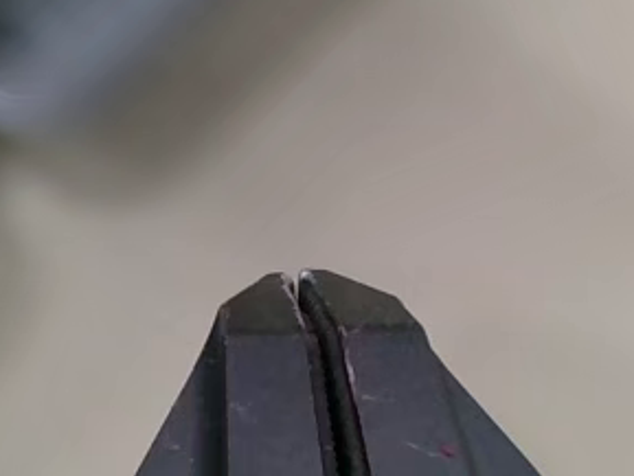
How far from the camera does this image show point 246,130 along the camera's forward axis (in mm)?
136

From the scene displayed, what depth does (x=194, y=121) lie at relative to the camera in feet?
0.447

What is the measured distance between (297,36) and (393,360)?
0.260ft

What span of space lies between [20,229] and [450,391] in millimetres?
84

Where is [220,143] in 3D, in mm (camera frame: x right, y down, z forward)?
(-16, -15, 136)

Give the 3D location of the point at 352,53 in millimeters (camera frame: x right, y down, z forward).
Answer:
(5, -30, 140)

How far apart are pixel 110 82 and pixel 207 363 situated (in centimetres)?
6.6

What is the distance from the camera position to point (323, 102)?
0.138m

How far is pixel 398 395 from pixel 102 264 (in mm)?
72

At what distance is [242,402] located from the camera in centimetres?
6.9

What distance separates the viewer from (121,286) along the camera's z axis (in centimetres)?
13.0

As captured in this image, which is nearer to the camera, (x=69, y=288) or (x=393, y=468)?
(x=393, y=468)

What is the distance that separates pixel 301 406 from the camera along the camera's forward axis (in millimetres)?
70

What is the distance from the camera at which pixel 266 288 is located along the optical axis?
87 millimetres

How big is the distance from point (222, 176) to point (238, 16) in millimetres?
27

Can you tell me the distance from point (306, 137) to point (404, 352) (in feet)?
0.218

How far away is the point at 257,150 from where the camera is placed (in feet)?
0.445

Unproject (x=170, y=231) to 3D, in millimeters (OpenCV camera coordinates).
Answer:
(-23, -1, 132)

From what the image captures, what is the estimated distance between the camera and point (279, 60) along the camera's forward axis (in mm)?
139
